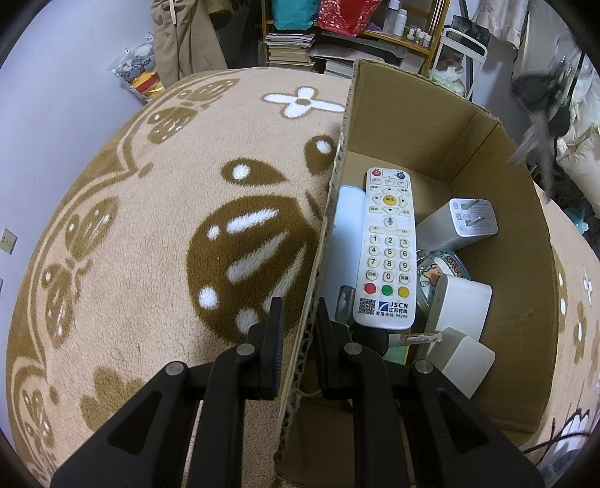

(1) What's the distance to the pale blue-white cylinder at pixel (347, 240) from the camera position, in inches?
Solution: 6.1 in.
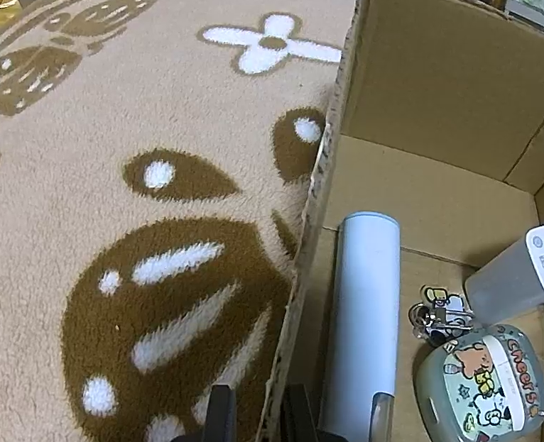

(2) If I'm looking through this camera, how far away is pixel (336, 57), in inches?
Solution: 12.0 in.
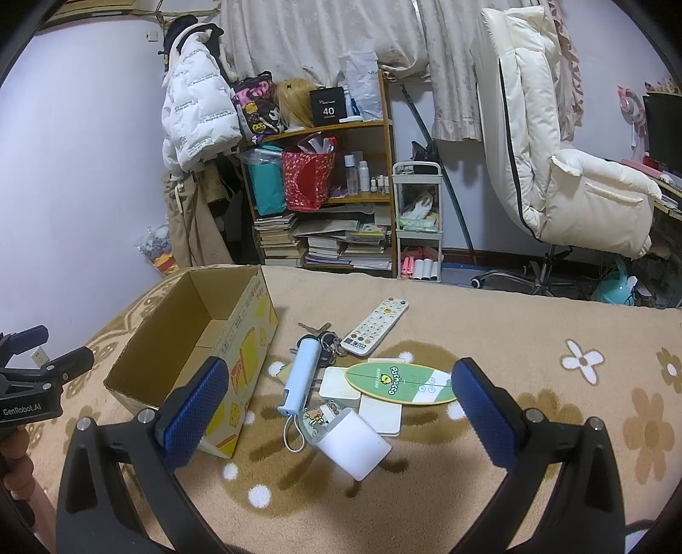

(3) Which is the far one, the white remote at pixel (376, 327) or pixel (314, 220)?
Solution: Pixel (314, 220).
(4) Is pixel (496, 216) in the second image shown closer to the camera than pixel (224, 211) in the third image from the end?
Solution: No.
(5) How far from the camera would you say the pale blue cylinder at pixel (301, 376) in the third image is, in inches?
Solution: 12.0 in.
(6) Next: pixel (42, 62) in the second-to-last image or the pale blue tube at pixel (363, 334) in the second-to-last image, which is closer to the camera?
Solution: The pale blue tube at pixel (363, 334) in the second-to-last image.
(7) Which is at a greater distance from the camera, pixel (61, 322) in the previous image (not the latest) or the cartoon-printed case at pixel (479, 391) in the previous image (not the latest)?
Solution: Pixel (61, 322) in the previous image (not the latest).
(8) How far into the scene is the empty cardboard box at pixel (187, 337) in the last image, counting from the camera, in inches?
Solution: 14.7 in.
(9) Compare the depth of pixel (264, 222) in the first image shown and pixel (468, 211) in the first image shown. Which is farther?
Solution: Pixel (264, 222) in the first image shown.
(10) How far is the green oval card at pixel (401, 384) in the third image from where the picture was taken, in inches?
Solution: 10.9 in.
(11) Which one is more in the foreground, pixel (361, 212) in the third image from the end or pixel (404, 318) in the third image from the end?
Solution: Pixel (404, 318) in the third image from the end.
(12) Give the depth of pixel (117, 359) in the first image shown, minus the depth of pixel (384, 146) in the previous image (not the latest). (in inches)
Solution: -4.6 in.
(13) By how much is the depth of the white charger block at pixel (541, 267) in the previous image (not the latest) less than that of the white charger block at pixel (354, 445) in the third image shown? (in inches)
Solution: 2.6 in.
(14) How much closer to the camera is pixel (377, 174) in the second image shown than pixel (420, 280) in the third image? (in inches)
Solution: 34.5 in.
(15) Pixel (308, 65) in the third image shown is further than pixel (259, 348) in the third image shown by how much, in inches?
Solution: 22.4 in.
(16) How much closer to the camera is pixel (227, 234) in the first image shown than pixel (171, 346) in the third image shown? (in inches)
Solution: 6.0 in.
